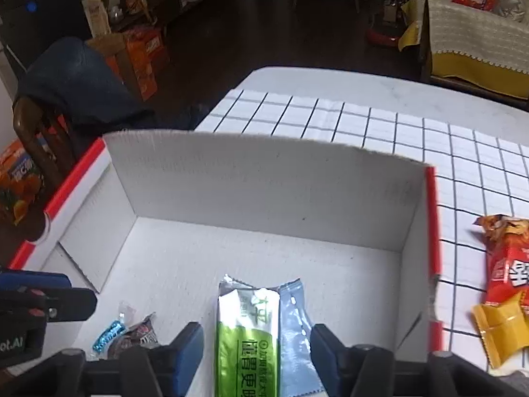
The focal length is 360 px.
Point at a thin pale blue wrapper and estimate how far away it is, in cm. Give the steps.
Pixel: (296, 338)
Edge pixels: (282, 284), (302, 396)
Span in the image = sqrt((302 - 282)^2 + (396 - 284)^2) = 114 px
Physical span ≈ 8.8 cm
Distance from the camera = focal length * physical span / span in the image = 360 * 8.8 / 114 = 27.8 cm
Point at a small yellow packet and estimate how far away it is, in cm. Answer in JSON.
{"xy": [504, 333], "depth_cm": 24.2}
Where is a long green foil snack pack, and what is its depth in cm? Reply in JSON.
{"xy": [248, 362], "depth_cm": 23.9}
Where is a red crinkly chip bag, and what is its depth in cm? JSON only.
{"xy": [526, 270], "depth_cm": 26.1}
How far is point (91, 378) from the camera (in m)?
0.083
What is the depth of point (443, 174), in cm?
38.0
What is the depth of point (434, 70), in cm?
162.9
